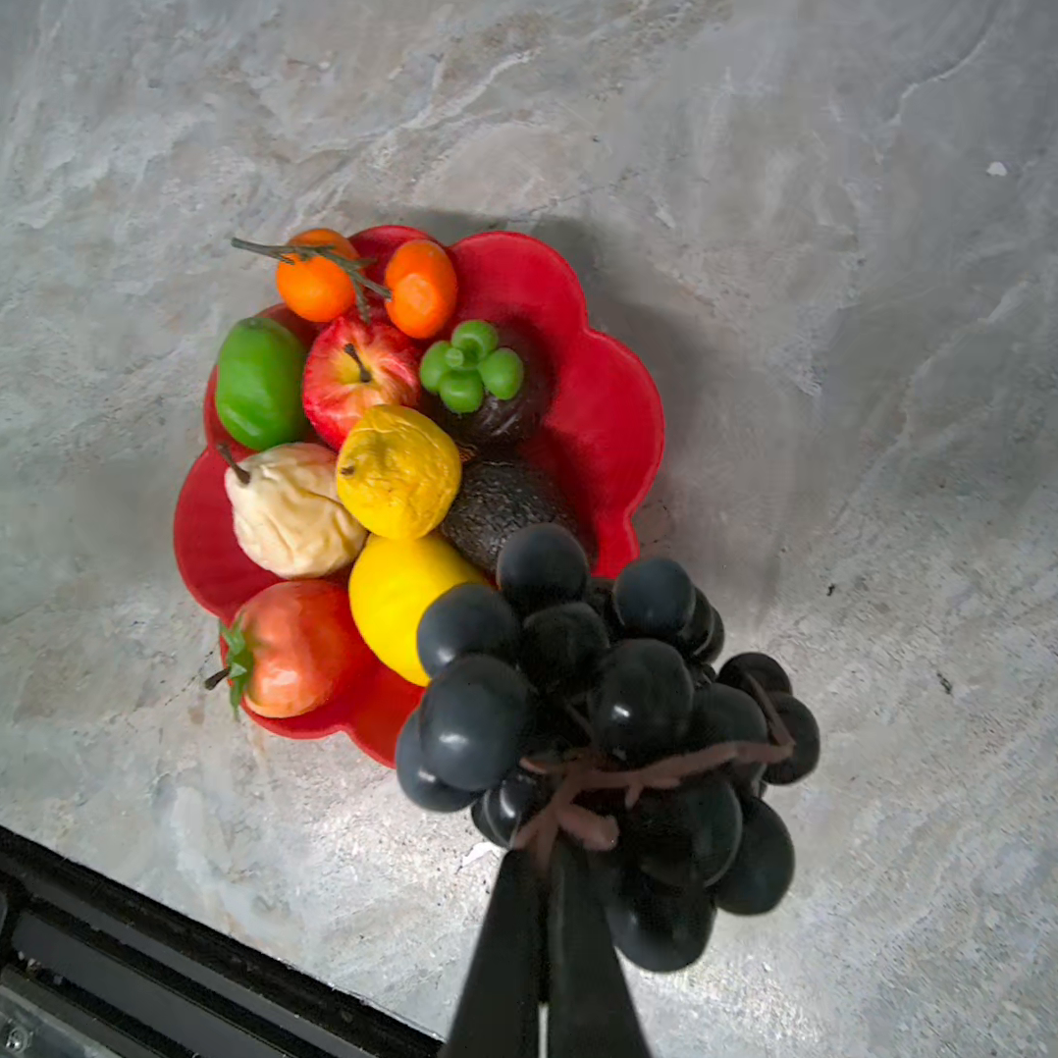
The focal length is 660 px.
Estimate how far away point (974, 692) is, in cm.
29.3
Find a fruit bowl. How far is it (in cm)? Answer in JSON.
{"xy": [596, 447], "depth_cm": 33.7}
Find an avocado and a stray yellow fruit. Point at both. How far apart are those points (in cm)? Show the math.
Avocado: at (510, 496), depth ≈ 29.9 cm
Stray yellow fruit: at (399, 462), depth ≈ 27.5 cm
Difference in the image plane ≈ 4.7 cm
Depth difference = 29.9 - 27.5 = 2.4 cm
Straight-line distance = √(difference in the image plane² + depth difference²) = √(4.7² + 2.4²) = 5.3 cm
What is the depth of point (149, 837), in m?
0.38
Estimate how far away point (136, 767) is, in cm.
39.0
